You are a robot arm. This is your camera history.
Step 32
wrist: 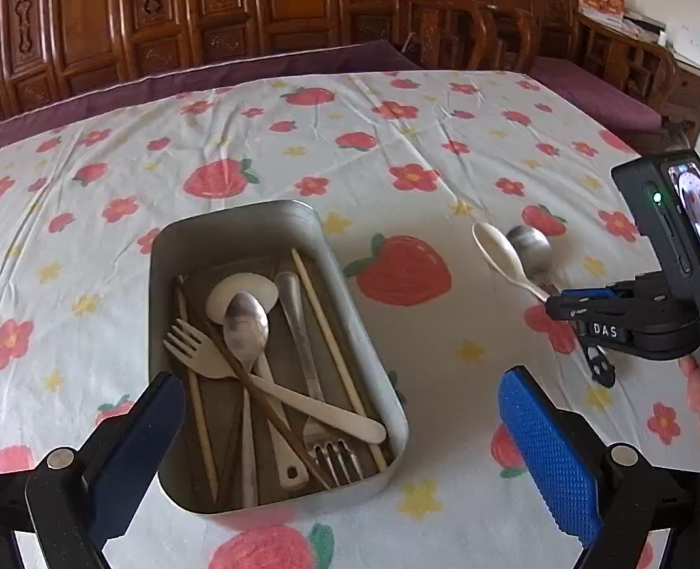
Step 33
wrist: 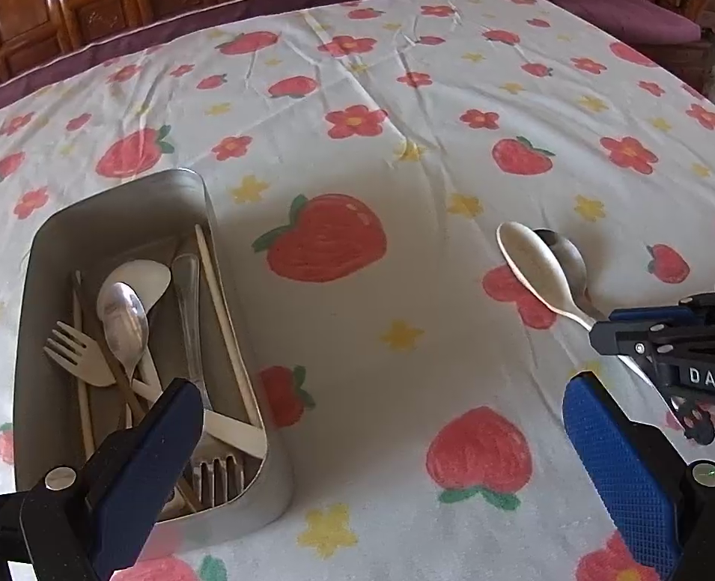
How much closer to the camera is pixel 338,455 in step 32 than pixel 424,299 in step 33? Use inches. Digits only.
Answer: 1.7
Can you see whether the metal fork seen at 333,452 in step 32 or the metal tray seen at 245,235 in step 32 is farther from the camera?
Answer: metal tray
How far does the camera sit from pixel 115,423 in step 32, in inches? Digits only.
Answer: 3.2
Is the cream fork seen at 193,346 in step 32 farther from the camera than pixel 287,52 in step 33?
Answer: No
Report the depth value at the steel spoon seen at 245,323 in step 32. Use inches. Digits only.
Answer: 9.7
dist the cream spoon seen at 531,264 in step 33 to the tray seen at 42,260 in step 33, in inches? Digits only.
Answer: 11.8
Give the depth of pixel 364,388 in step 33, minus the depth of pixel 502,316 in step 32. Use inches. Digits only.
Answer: -2.5
